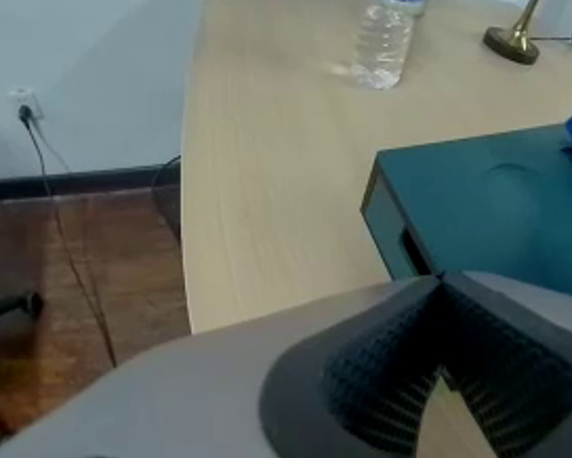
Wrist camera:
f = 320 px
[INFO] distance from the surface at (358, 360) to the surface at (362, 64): 0.349 metres
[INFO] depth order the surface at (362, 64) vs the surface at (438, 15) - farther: The surface at (438, 15)
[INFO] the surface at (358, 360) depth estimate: 0.072 metres
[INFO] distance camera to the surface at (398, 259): 0.209 metres
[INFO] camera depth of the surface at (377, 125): 0.318 metres
